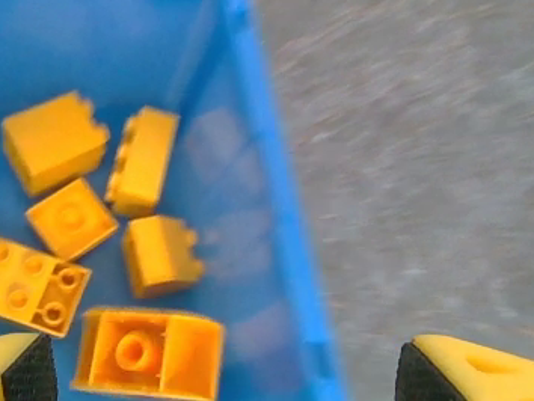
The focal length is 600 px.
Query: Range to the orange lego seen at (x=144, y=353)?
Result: 24.6 cm
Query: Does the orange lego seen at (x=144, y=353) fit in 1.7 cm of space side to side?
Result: no
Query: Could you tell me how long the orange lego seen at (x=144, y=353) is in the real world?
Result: 6.2 cm
